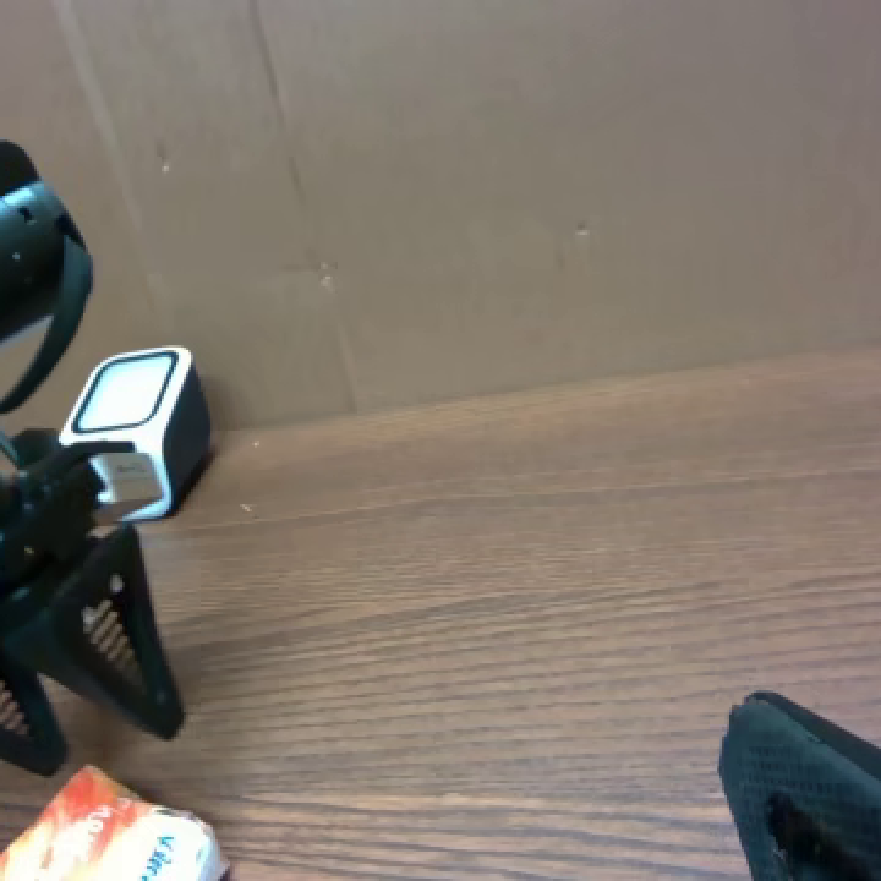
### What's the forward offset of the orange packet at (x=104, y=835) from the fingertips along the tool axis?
Still 13 centimeters.

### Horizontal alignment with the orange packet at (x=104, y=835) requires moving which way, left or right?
Hmm, left.

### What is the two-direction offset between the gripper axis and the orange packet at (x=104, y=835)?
Move 9 centimeters to the left and 18 centimeters down.

